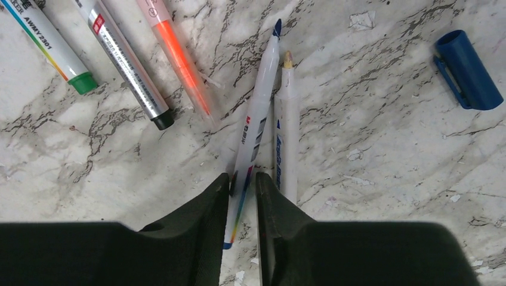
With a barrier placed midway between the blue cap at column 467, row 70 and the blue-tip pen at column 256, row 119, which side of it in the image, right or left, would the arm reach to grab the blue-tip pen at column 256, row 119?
left
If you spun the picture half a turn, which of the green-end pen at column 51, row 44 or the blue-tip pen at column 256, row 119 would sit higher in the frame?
the blue-tip pen
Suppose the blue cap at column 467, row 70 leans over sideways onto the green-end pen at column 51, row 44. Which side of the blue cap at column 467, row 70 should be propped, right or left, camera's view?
left
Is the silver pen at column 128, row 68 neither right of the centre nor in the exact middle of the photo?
yes
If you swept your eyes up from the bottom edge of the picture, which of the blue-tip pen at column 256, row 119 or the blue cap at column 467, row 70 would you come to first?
the blue-tip pen
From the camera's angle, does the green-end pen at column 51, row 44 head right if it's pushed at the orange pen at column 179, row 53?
yes
